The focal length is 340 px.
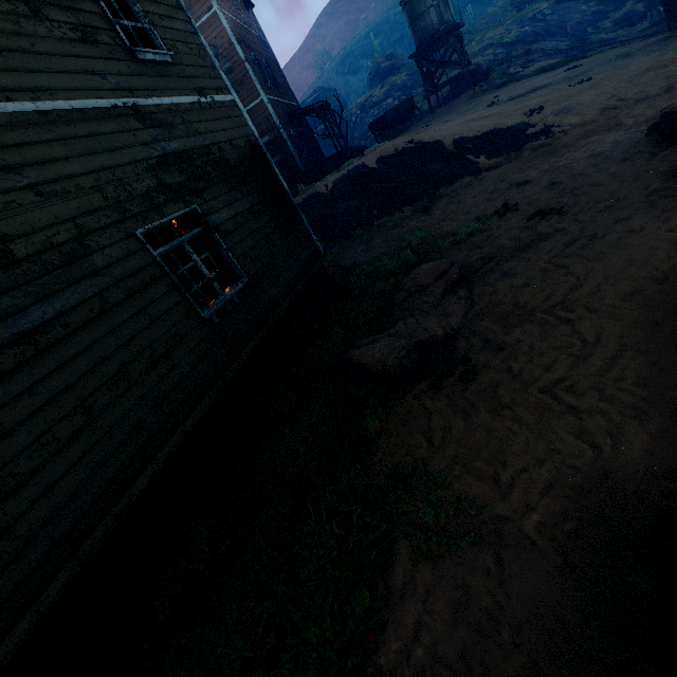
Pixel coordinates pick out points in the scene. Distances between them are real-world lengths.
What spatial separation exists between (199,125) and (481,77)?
78.1 feet

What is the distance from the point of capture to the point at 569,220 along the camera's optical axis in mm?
5992

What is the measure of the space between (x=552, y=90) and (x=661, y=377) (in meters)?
15.8

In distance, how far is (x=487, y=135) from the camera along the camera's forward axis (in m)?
11.9

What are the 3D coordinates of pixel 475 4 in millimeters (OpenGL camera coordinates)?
(20993, 51146, -51875)

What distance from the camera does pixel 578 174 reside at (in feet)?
24.9

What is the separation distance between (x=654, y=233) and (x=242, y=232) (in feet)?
21.4

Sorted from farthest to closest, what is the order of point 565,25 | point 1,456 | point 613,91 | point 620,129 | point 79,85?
point 565,25, point 613,91, point 620,129, point 79,85, point 1,456

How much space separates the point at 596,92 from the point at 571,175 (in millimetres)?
5922

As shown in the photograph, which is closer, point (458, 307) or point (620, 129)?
point (458, 307)

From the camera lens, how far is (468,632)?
218 centimetres

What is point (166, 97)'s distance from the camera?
588 centimetres

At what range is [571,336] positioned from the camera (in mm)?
3789

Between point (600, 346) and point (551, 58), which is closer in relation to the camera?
point (600, 346)

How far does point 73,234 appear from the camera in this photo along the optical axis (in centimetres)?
405

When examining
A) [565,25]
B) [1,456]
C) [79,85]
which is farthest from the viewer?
[565,25]

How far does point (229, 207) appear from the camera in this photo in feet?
21.4

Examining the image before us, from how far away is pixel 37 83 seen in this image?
4.16 m

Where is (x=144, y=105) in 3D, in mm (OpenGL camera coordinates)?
(-3125, 3755, -5449)

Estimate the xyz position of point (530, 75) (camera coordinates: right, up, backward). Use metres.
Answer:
(11.00, 15.06, -19.39)

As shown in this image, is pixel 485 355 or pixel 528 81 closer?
pixel 485 355

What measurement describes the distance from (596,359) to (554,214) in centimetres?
436

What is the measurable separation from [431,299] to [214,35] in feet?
64.9
